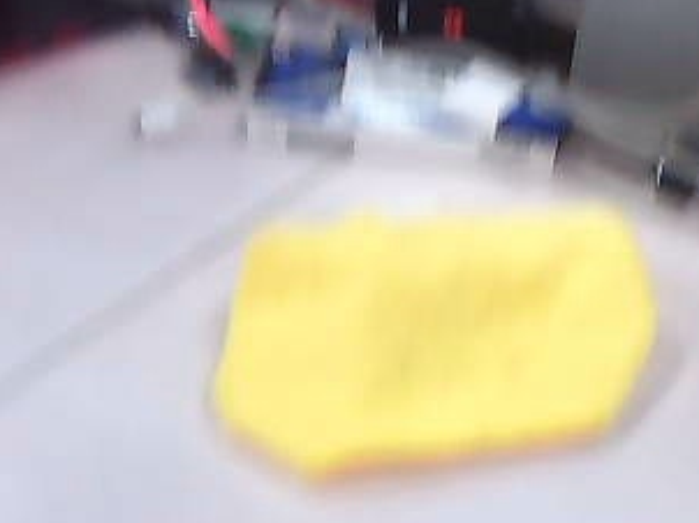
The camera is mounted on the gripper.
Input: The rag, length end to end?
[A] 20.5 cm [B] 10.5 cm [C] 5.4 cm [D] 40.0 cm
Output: A
